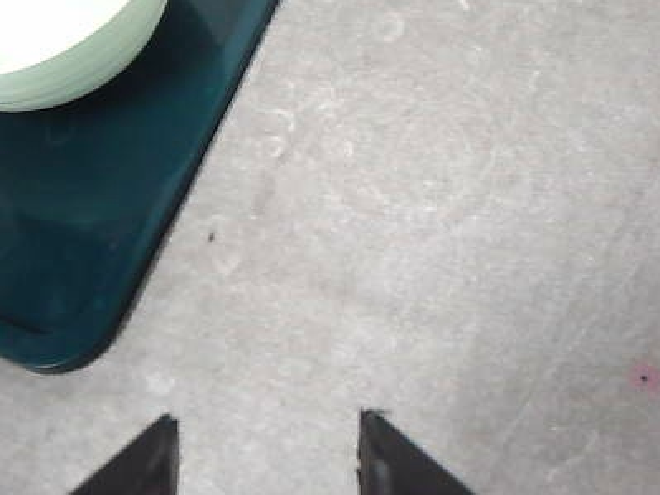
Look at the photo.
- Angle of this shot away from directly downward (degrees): 24
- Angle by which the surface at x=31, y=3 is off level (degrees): 27
